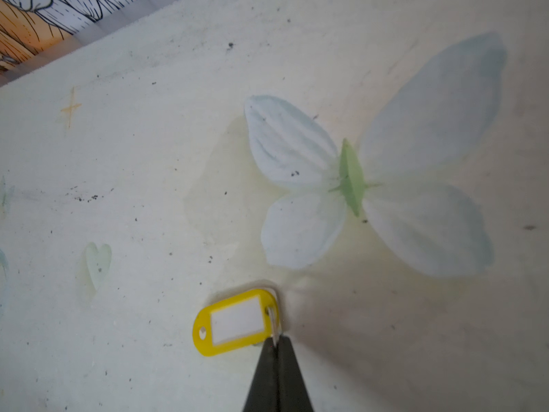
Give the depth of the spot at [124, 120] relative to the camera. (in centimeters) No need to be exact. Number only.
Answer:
18
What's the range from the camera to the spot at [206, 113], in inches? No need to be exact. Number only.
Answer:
6
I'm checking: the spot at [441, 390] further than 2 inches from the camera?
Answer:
Yes.
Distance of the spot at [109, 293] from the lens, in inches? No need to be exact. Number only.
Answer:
6
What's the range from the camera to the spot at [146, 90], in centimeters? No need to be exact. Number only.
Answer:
17
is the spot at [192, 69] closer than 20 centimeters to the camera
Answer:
Yes.
